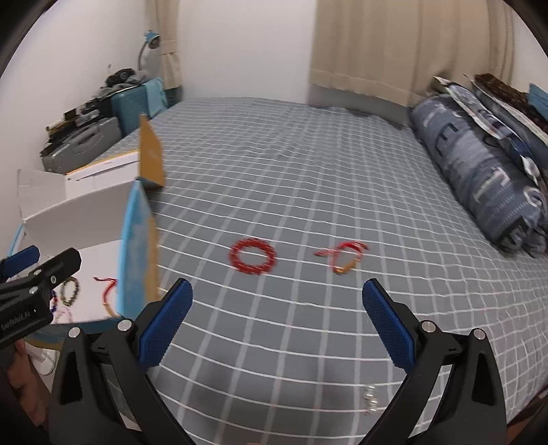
So which is further, the surface at (457,264) or the surface at (213,126)? Use a full sentence.
For the surface at (457,264) versus the surface at (213,126), the deeper object is the surface at (213,126).

In this image, which is closer: the surface at (333,60) or the surface at (307,291)? Use a full sentence.
The surface at (333,60) and the surface at (307,291) differ in depth, and the closer of them is the surface at (307,291).

How far is it from the surface at (213,126) over to the surface at (457,264)? Use a full sentence.
Taking depth into account, the surface at (213,126) and the surface at (457,264) are 100.5 cm apart.

Find the depth of the surface at (179,146). Use a full sentence.
Looking through the camera, the surface at (179,146) is about 70.0 cm away.

Where along the depth axis is the surface at (428,147), counting from the camera? Use a full sentence.
Judging by eye, the surface at (428,147) is 76.5 cm from the camera.

How far from the camera would you say the surface at (181,67) is? Use a full sentence.
From the viewpoint of this photo, the surface at (181,67) is 98.2 cm away.

